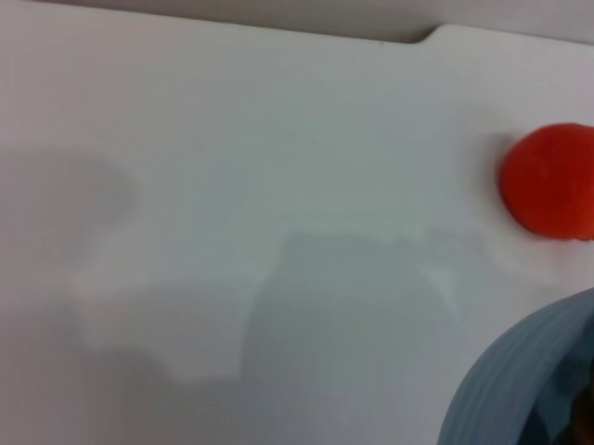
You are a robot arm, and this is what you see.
(1) Say whether the point at [338, 174] sits closer to the lens than the point at [62, 305] does. Write 1 for yes and 0 for no.
Solution: 0
(2) Find the real distance, not the image one, between the point at [527, 236] and the point at [136, 296]. A rough figure will do. Spell it out.
Solution: twenty-eight centimetres
(3) i need the depth for the point at [136, 296]
A rough figure will do. Spell it out.
Solution: twenty-five centimetres
